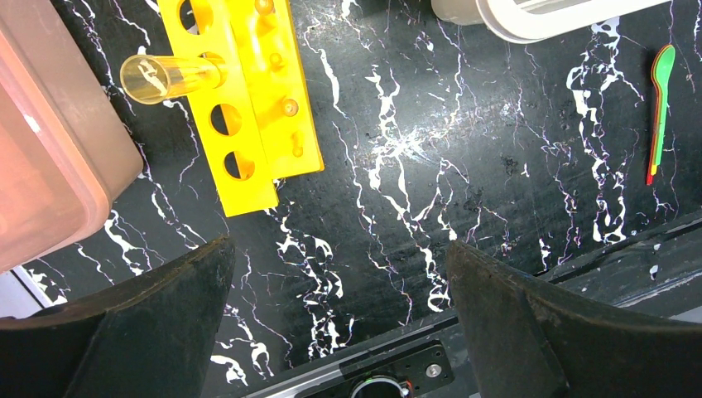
A string stretched from the surface at x=424, y=135 to the surface at x=382, y=25 would measure 0.11 metres.
The distance from the camera to the surface at x=382, y=25 comes out to 0.31 metres.
Between the surface at x=424, y=135 and the surface at x=401, y=341, the object deeper in the scene is the surface at x=401, y=341.
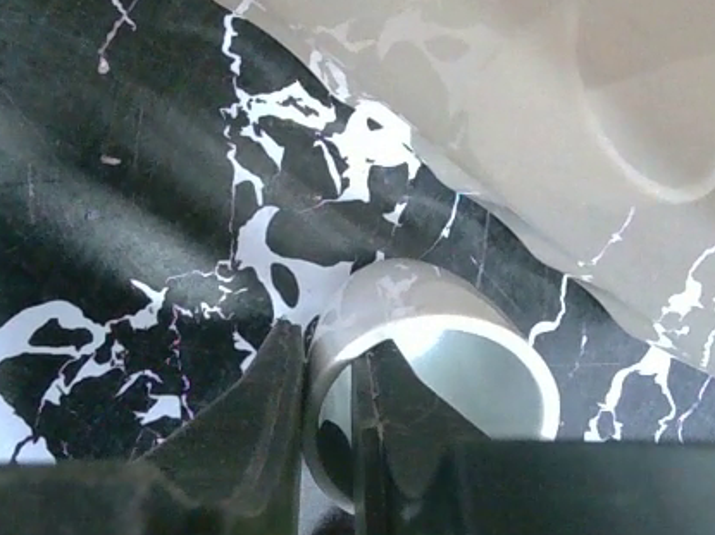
A string stretched from the surface at x=205, y=475 to the surface at x=629, y=351 would measure 0.15 metres.
The distance from the camera to the surface at x=247, y=274 comes out to 0.15 metres.
Between the surface at x=486, y=54 and the surface at x=205, y=475, the object deeper in the scene is the surface at x=486, y=54.
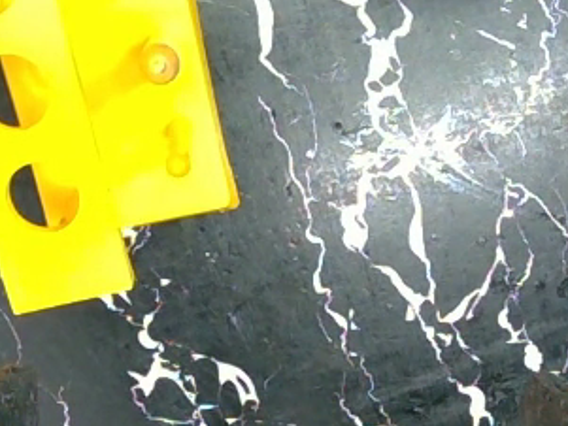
A string stretched from the surface at x=363, y=296 to the surface at x=433, y=425 would measure 0.08 metres.
The distance from the camera to the surface at x=174, y=279 comes out to 0.35 metres.
Between the surface at x=433, y=425 and the surface at x=14, y=161, the object deeper in the scene is the surface at x=433, y=425.
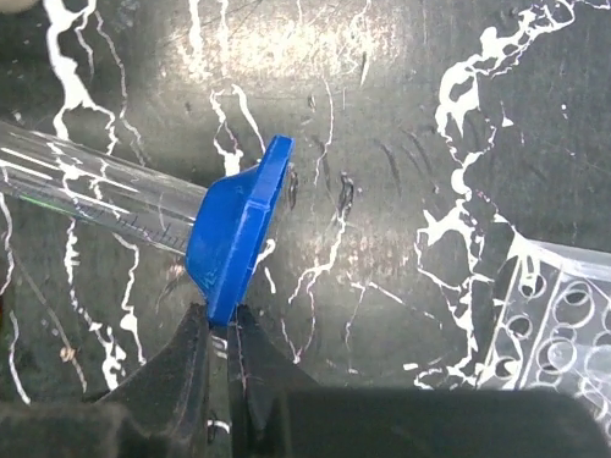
A string stretched from the surface at x=365, y=64 to the surface at x=457, y=111 would measure 0.04 metres.
The distance from the camera to the surface at x=365, y=64 comes out to 0.21 metres.
Between the surface at x=160, y=397 and the surface at x=351, y=281, the object deeper in the scene is the surface at x=351, y=281.
